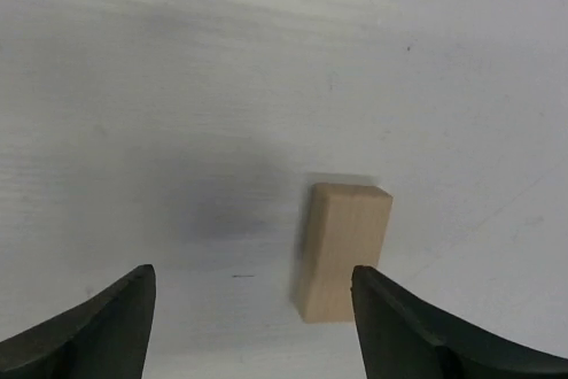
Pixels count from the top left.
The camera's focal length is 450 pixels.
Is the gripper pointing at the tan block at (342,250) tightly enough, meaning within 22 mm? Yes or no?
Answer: No
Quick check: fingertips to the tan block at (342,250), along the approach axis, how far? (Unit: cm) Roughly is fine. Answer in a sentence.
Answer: Only counting the approach direction, the tan block at (342,250) is forward of the fingertip plane by 3 cm.
